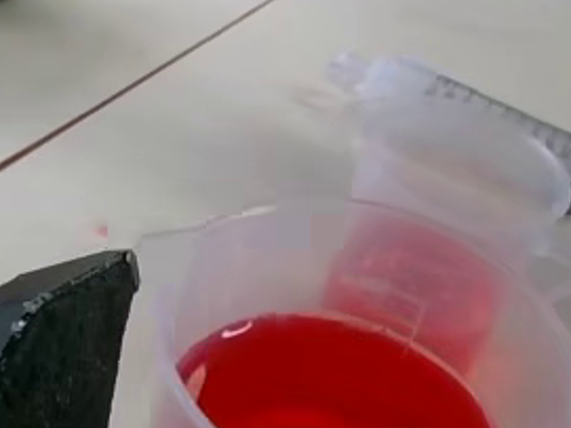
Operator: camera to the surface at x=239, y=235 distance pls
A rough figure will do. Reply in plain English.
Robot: In camera coordinates, the surface at x=239, y=235 has a depth of 0.21 m.
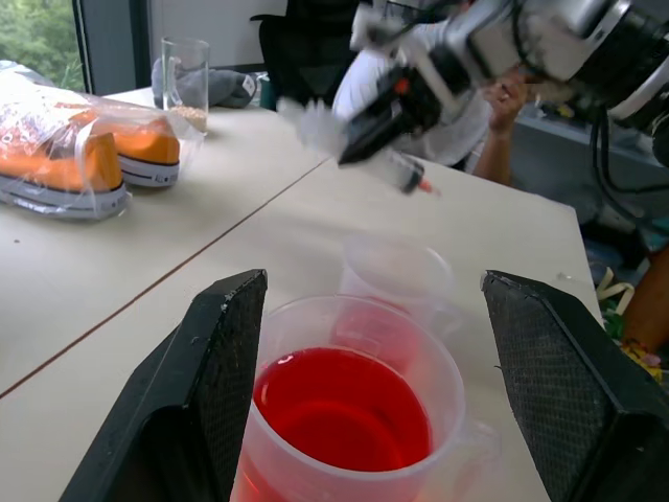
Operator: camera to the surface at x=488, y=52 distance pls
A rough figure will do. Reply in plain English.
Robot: In camera coordinates, the surface at x=488, y=52 has a depth of 0.31 m.
